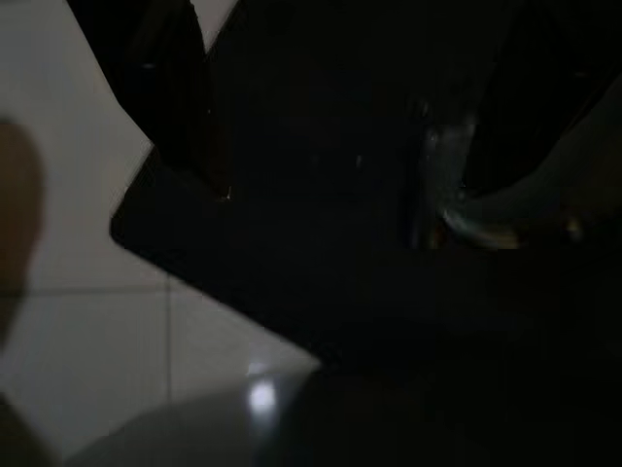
Quick one: depth of point column 152, row 370?
=> It's 68.5cm away.
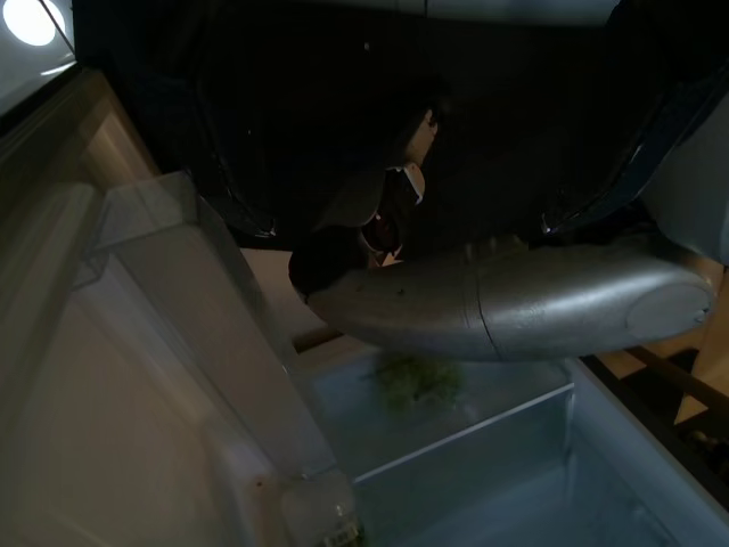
Quick one: depth of point column 582, row 192?
=> It's 9.2cm away.
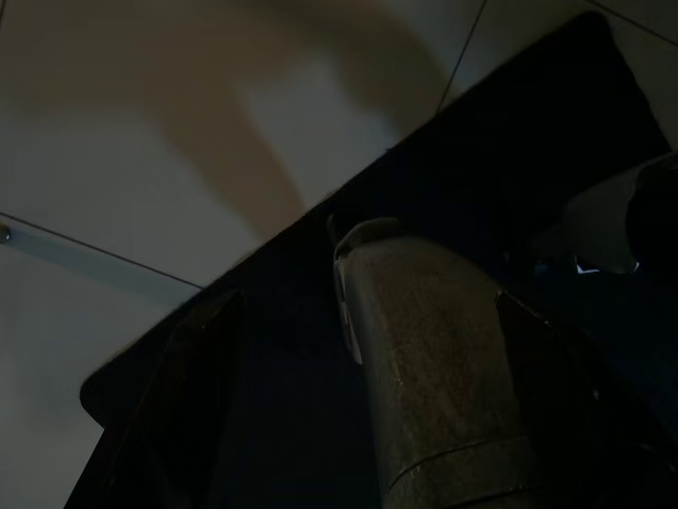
Quick one: depth of point column 425, row 58?
=> It's 56.1cm away.
